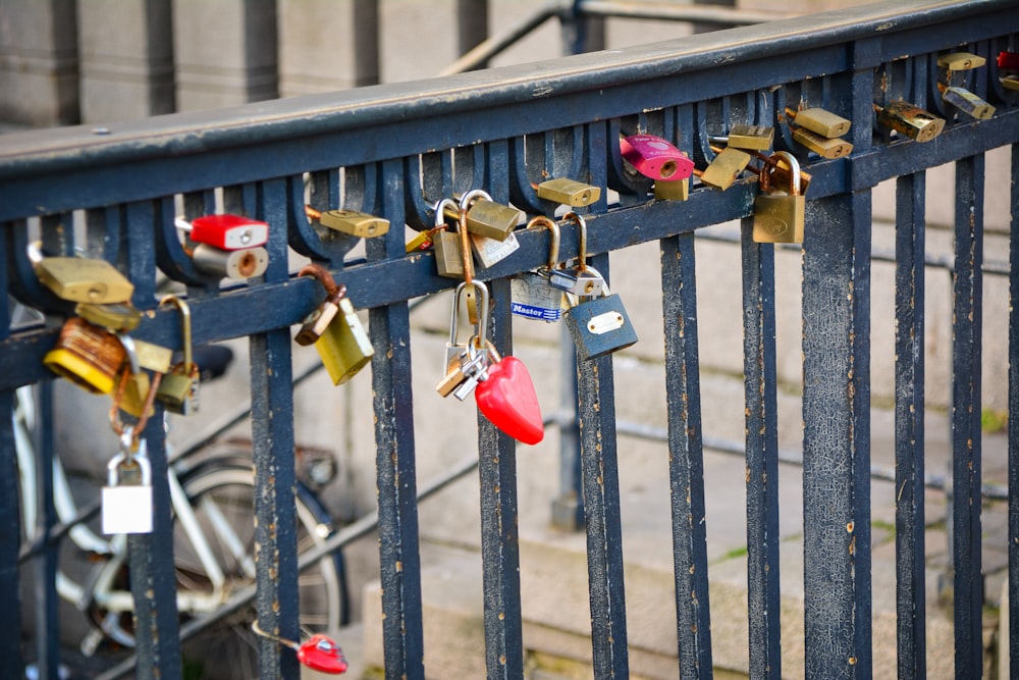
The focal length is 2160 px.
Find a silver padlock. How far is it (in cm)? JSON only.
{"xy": [127, 494], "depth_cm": 125.3}
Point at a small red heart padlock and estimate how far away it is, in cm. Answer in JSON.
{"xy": [511, 401], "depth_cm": 140.8}
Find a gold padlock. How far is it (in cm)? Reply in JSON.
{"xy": [181, 372], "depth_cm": 128.2}
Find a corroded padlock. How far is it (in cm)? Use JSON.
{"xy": [780, 207], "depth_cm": 164.9}
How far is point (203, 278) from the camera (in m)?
1.306
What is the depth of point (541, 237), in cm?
148.3
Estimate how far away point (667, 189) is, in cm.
155.7
